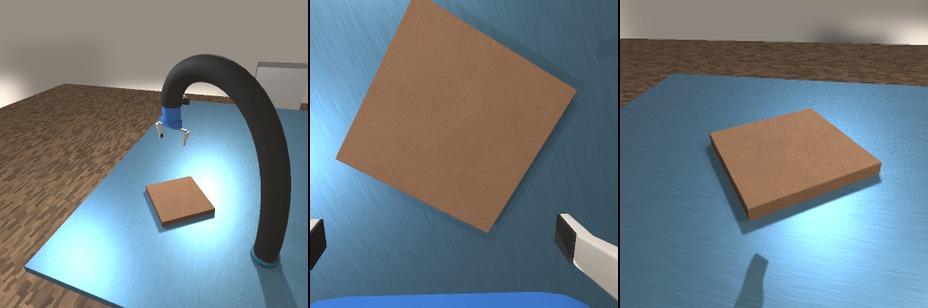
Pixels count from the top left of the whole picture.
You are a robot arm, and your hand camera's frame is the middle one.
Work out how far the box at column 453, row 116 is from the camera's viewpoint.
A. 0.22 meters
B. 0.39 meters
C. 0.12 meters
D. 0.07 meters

B.

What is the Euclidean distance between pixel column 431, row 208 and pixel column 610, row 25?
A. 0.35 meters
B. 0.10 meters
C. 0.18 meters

A.

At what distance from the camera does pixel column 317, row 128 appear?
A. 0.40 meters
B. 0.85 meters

A.

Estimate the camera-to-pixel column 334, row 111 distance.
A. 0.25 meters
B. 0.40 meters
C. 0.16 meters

B.

